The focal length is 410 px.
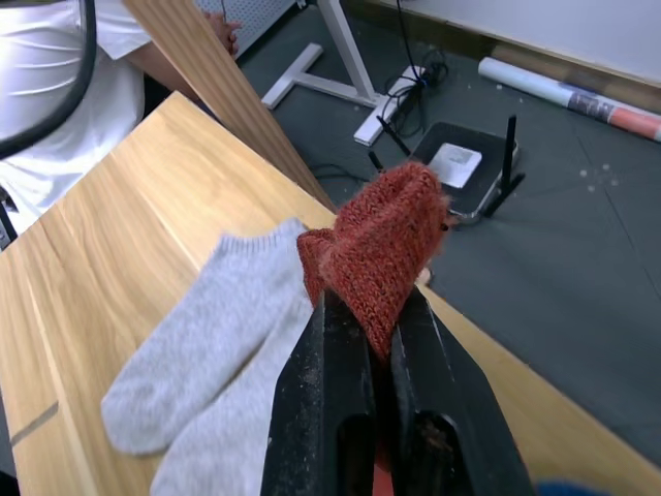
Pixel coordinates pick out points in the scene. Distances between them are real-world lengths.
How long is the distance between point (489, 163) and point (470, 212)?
13.6 centimetres

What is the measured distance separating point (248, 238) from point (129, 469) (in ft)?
0.570

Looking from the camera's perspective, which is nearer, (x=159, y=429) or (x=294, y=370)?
(x=294, y=370)

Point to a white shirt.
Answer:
(103,101)

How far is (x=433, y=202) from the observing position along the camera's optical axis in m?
0.078

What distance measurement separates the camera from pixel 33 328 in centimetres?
36.8

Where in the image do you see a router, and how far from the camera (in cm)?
[460, 171], 96.9 cm

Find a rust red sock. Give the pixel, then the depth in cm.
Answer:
(380, 245), 7.2 cm

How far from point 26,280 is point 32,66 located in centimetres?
39.1

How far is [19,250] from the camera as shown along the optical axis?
1.464 feet

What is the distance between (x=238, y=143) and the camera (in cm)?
37.4

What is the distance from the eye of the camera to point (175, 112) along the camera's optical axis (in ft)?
1.456

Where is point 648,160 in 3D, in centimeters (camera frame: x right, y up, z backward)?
(69.1, 18.4, -86.3)

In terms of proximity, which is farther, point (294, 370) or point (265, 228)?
point (265, 228)

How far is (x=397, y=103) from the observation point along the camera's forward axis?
1.164 meters

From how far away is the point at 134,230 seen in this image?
377mm

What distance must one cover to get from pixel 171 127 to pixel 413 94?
0.897 m

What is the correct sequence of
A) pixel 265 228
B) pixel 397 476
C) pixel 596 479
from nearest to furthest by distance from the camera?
pixel 397 476 < pixel 596 479 < pixel 265 228

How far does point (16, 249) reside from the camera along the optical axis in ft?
1.475

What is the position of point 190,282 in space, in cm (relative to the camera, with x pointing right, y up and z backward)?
(-10.9, -2.9, -31.5)
